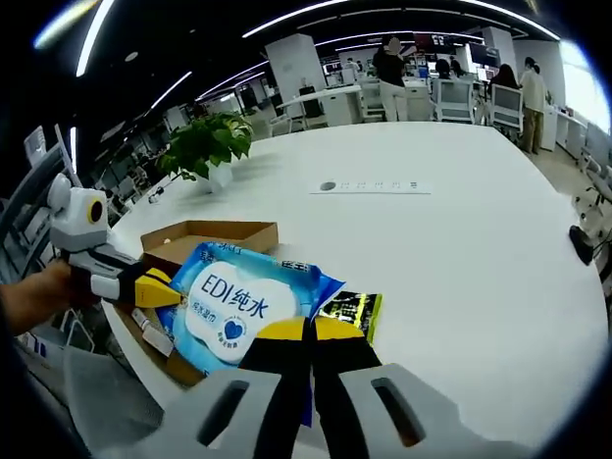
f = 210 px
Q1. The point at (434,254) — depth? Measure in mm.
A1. About 278 mm

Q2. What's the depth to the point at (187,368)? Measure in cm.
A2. About 17.9 cm

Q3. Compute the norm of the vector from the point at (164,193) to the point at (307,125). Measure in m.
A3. About 3.906 m

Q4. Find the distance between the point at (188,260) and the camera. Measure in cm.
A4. About 19.2 cm

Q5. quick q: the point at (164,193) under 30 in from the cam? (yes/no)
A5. No

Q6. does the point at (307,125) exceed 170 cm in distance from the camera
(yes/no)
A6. Yes

